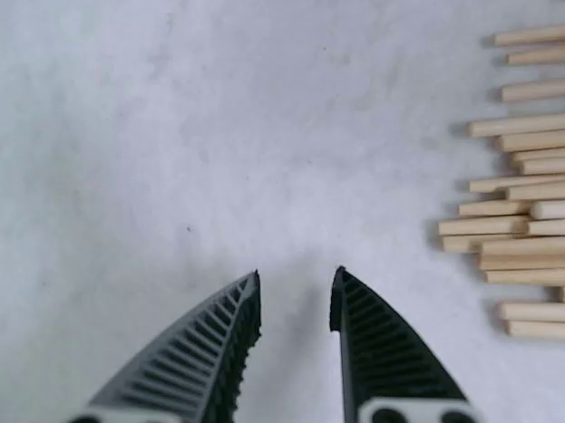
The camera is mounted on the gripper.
Q1. In this photo, does the spot at (x=27, y=242) lie less than 3 in from the point the shot was taken from? Answer yes or no.
A1. No.

Q2. camera to the spot at (x=429, y=173) longer than camera to the spot at (x=183, y=389)? Answer yes or no.
A2. Yes.

Q3. Camera-to-spot at (x=530, y=243) range in inches? A rough figure will do.
A3. 4

Q4. Let me know the depth of the spot at (x=513, y=377). I need it in inches. A rough figure will do.
A4. 5

Q5. Between the spot at (x=513, y=377) and the spot at (x=27, y=242), how far is it in inches? A rough figure will do.
A5. 6

Q6. What is the distance between the camera and the spot at (x=213, y=149) in inches? A rough figure will do.
A6. 5

Q7. distance camera the spot at (x=107, y=131)
I need it in inches. A rough figure will do.
A7. 6

Q8. What distance separates the spot at (x=429, y=173) from the spot at (x=183, y=389) in inches? A rough figure will do.
A8. 4

